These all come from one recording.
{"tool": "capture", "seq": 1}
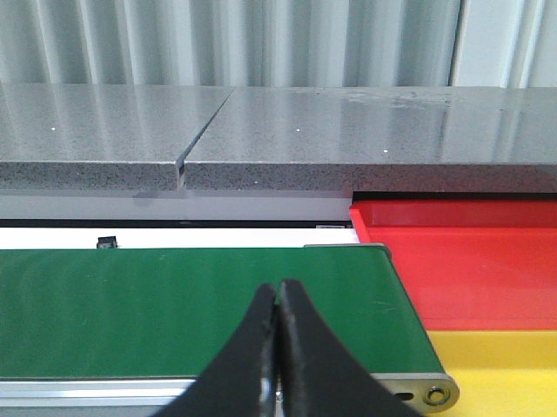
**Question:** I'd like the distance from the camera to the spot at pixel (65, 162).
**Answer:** 528mm

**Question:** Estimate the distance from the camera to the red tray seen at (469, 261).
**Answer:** 492mm

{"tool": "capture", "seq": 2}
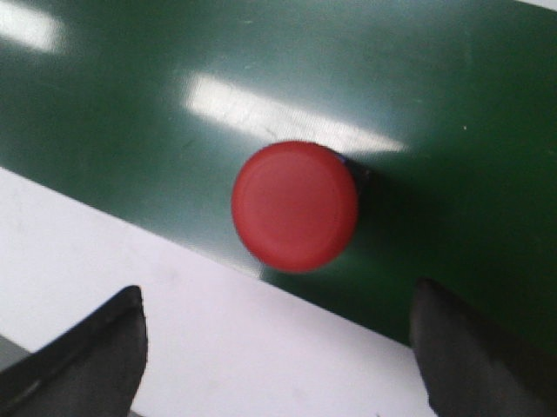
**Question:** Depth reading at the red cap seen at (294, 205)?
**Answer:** 112mm

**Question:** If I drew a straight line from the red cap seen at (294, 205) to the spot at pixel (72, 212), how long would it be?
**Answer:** 253mm

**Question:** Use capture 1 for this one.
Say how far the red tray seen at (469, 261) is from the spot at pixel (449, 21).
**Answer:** 723mm

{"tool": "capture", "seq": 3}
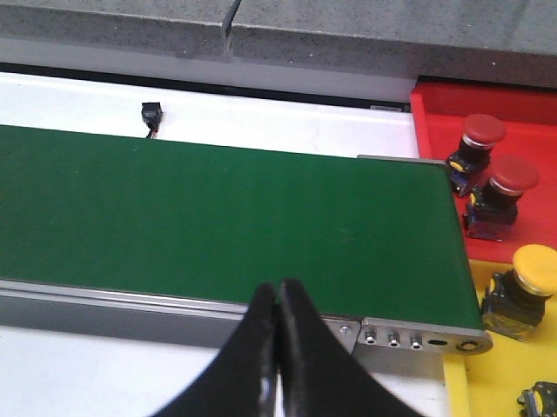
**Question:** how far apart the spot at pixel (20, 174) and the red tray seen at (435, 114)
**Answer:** 445mm

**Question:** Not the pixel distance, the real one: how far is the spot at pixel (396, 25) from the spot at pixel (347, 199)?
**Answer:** 253mm

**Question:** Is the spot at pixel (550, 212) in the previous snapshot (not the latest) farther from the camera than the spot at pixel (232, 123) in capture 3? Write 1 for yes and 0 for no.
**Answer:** 0

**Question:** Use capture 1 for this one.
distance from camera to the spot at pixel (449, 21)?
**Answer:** 1000mm

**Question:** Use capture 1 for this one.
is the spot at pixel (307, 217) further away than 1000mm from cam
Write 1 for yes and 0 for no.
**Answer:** 0

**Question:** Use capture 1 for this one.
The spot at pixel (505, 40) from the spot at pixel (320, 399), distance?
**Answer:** 1143mm

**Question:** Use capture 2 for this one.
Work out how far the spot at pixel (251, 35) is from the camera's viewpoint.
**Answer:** 201mm

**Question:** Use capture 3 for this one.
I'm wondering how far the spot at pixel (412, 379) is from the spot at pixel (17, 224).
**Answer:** 306mm

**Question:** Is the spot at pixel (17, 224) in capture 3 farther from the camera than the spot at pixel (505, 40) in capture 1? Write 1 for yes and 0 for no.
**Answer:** 0

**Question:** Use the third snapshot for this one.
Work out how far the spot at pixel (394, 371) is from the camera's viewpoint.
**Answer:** 316mm

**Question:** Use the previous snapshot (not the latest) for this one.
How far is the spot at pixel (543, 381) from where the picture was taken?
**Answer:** 68mm

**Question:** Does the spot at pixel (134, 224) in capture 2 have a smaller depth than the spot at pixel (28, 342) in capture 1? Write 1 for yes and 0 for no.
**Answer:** 1

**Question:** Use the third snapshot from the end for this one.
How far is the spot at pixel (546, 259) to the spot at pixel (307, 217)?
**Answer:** 282mm

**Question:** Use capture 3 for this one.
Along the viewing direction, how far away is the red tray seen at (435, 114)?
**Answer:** 525mm

